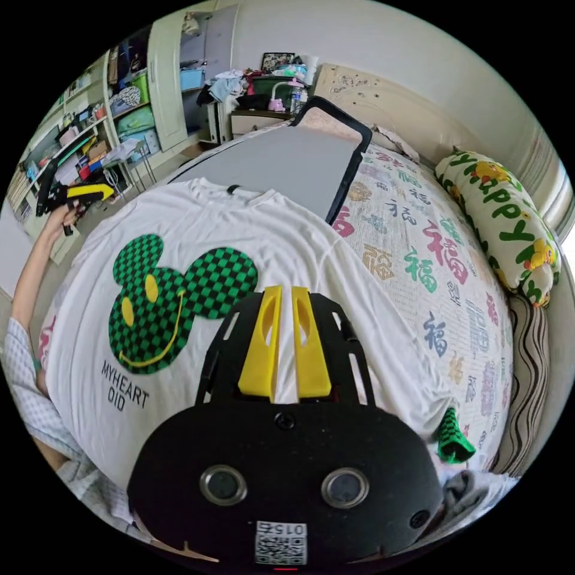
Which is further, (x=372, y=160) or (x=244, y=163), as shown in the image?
(x=372, y=160)

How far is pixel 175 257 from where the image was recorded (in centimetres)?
24.6

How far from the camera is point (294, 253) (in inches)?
10.76

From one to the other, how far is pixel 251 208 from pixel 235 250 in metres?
0.109

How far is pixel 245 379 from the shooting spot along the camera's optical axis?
61mm

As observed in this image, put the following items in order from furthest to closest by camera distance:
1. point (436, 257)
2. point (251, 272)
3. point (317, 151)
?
point (317, 151) > point (436, 257) > point (251, 272)

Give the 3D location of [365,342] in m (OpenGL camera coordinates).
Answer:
(0.119, -0.081, -0.232)

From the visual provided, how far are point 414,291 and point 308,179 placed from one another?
0.382m

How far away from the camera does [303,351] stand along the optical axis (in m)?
0.073

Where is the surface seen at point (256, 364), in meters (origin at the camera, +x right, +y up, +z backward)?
(-0.013, -0.032, -0.067)

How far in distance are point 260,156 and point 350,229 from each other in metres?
0.407

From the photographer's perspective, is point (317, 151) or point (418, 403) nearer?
point (418, 403)

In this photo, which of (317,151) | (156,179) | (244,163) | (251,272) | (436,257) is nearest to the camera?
(251,272)

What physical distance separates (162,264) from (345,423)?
1.036 feet

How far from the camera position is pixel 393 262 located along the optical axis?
305mm

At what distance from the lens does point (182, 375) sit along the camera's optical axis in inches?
6.83

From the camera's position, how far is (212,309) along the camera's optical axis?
21.7 cm

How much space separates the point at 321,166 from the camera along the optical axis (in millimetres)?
462

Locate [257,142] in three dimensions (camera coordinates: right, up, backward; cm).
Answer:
(-12.3, 60.5, -53.2)

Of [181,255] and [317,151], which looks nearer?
[181,255]

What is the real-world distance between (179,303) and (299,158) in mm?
570

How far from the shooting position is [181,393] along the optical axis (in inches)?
6.42

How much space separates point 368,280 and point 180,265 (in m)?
0.322
